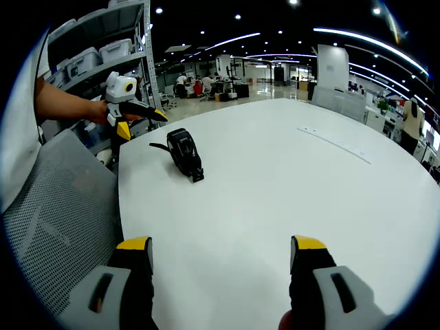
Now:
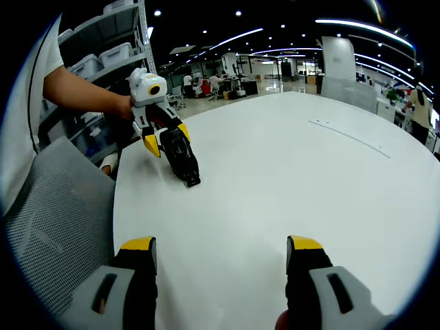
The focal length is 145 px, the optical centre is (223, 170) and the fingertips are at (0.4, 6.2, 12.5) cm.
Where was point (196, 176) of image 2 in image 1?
[200, 172]
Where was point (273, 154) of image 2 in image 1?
[266, 157]
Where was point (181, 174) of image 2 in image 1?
[187, 170]
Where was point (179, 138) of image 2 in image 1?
[187, 139]
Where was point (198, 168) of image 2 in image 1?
[201, 166]
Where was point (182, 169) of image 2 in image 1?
[187, 166]
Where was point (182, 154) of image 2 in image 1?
[189, 153]
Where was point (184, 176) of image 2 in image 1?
[190, 172]
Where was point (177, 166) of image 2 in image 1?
[182, 163]
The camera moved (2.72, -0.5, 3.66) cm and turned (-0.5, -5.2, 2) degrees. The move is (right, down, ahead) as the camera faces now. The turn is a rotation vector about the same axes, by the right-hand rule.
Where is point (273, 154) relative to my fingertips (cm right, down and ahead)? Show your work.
Match in image 1: (266, 157)
Lens distortion: small
With the camera's turn undone = (266, 157) rotated by (0.5, 5.2, -2) degrees = (280, 154)
Parallax in x = 280 - 273 = 7 px, too small to triangulate
Depth: about 27.0 cm
Right of the camera: about 9.9 cm
Down from the camera: about -3.1 cm
From the fingertips = (right, down, depth) - fingertips = (9.9, -3.1, 27.0) - (0.4, 6.2, 12.5) = (9.5, -9.3, 14.5) cm
Would the fingertips close on that exact spot? no
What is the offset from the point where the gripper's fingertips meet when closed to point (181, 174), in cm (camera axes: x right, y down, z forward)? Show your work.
Match in image 1: (187, 170)
Lens distortion: small
With the camera's turn undone = (187, 170) rotated by (0.5, 5.2, -2) degrees = (201, 170)
Parallax in x = 201 - 181 = 20 px
Pixels from centre = 201 - 223 = -22 px
Depth = (focal length * move right - pixels from centre * move ahead) / parallax = (145 * 2.72 - (-22) * 3.66) / 20 = (394.4 - (-80.52)) / 20 = 474.92 / 20 = 23.7 cm
Right of the camera = (x - centre x) * depth / focal length = (181 - 223) * 23.7 / 145 = -6.9 cm
Down from the camera = (y - centre y) * depth / focal length = (174 - 170) * 23.7 / 145 = 0.7 cm
From the fingertips = (right, down, depth) - fingertips = (-6.9, 0.7, 23.7) - (0.4, 6.2, 12.5) = (-7.3, -5.5, 11.2) cm
Would the fingertips close on that exact spot? no
